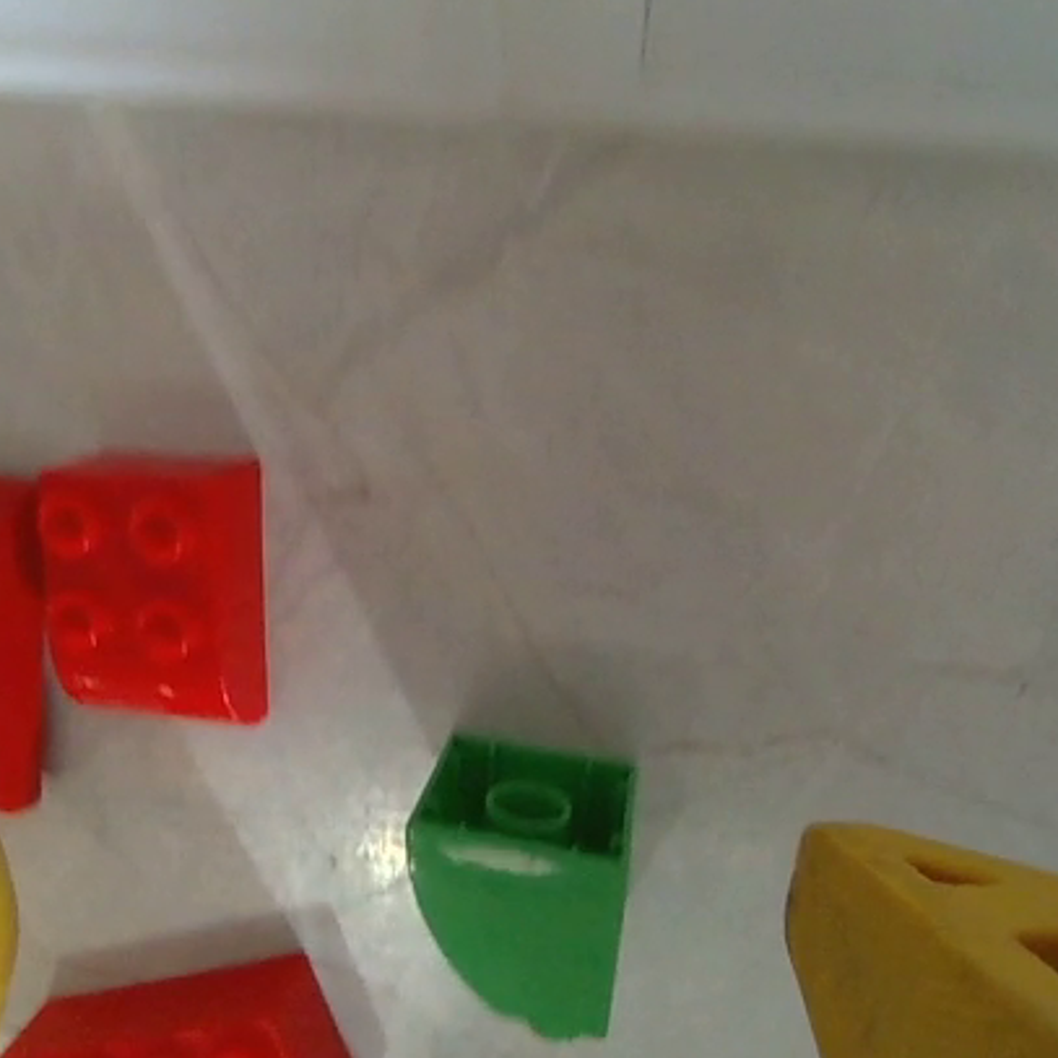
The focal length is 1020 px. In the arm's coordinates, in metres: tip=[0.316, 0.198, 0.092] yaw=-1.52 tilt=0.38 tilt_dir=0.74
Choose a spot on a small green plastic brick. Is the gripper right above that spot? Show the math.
Small green plastic brick: pixel (518, 833)
Where the gripper would land: (516, 634)
Gap right in the image ≈ 0.004 m
Gap up in the image ≈ -0.022 m
Image right, in the arm's axes = (cos(yaw), sin(yaw)) = (cos(-1.52), sin(-1.52)) = (0.051, -0.999)
Image up, in the arm's axes = (-sin(yaw), cos(yaw)) = (0.999, 0.051)
Move = gap right × image right + gap up × image up = 0.004 × (0.051, -0.999) + (-0.022) × (0.999, 0.051) = (-0.022, -0.005) m
Goal = tip + move = (0.316, 0.198) + (-0.022, -0.005) = (0.294, 0.193) m
Distance to move = √((-0.022)² + (-0.005)²) = 0.023 m
Lined up (within 0.02 m)? 0.023 ≥ 0.02, so no
